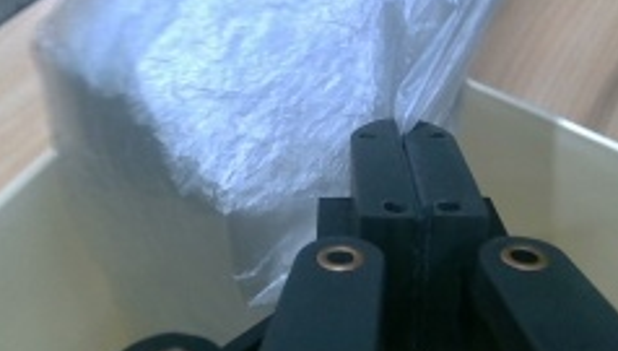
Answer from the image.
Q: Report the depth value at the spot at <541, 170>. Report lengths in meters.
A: Close to 0.161 m.
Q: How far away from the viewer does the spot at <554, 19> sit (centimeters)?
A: It's roughly 36.9 cm from the lens.
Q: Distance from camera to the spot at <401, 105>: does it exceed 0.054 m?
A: yes
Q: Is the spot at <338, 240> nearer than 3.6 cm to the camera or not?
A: no
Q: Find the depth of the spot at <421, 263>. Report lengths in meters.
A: Somewhere near 0.082 m.
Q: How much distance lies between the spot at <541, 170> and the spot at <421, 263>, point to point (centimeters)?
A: Just about 9.6 cm.
